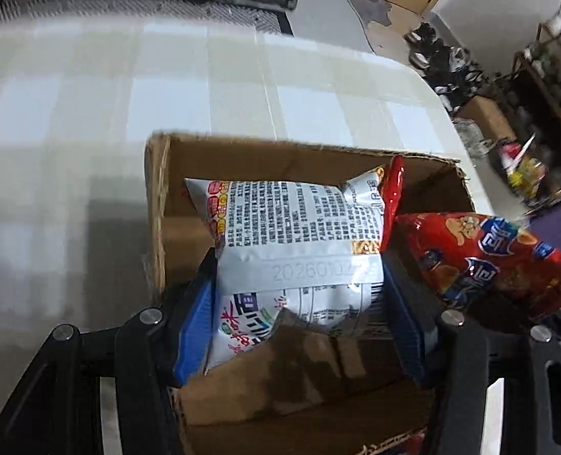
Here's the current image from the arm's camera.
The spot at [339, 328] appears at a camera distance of 103mm.
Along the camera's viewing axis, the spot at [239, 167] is 194mm out.
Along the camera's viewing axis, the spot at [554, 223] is 1204mm out.
